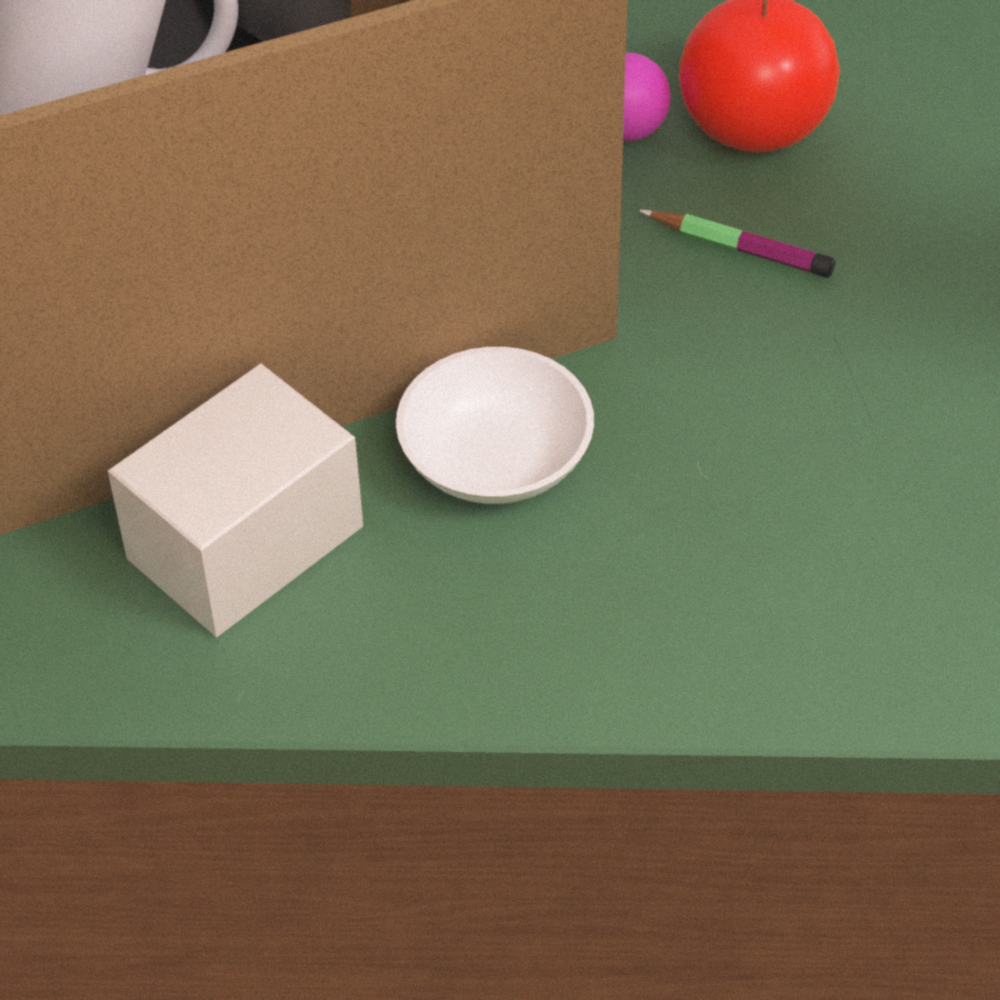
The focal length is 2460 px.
- Say whether the block at (238, 498) sits closer to the lens than the pencil at (747, 242) does.
- yes
- whats closer to the camera the surface at (10, 124) or the bowl at (495, 424)
- the surface at (10, 124)
- How far away does the surface at (545, 828) sit from the point where this was shot?
- 196.1cm
- Could you work out the distance between the block at (238, 498) and the bowl at (495, 424)?
- 14.7cm
- How far back from the lens is the surface at (27, 67)?
- 99.9cm
- Tell me: the surface at (735, 39) or the surface at (549, 103), which is nearer the camera?
- the surface at (549, 103)
